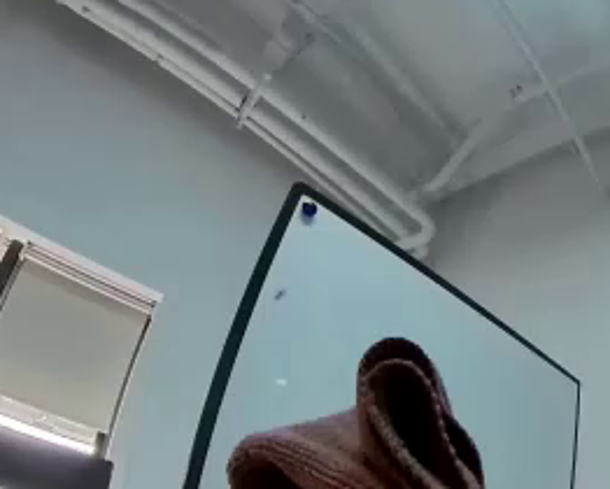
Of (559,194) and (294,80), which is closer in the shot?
(559,194)

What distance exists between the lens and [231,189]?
7.104 feet

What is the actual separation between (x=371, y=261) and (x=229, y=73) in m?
1.569

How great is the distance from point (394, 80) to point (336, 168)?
2.734ft

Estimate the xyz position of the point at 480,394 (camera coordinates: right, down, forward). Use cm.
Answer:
(41.3, 35.6, 72.2)

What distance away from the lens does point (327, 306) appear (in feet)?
2.066

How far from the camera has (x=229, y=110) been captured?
2.073 metres

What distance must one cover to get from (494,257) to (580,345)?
92.0 centimetres

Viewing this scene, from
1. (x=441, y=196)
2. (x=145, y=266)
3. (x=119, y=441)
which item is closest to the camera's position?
(x=119, y=441)

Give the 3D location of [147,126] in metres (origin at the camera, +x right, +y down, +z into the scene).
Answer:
(-0.858, -0.648, 2.049)

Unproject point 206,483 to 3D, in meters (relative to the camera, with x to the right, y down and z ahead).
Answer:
(-0.163, 0.316, 0.442)

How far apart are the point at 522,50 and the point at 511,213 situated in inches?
46.66

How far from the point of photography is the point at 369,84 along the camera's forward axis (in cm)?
257.6

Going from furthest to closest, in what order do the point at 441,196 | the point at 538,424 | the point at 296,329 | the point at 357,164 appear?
the point at 441,196 > the point at 357,164 > the point at 538,424 > the point at 296,329

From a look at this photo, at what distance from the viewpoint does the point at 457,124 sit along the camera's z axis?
97.39 inches

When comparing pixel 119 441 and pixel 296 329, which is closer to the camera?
pixel 296 329

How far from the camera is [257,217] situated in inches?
86.20

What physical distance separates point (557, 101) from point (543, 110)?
67.9 centimetres

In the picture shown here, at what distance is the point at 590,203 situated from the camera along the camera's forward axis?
1.659 metres

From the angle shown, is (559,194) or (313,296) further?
(559,194)

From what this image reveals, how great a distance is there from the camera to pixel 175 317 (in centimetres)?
184.0

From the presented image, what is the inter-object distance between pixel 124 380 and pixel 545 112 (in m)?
2.831

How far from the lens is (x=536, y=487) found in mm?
697
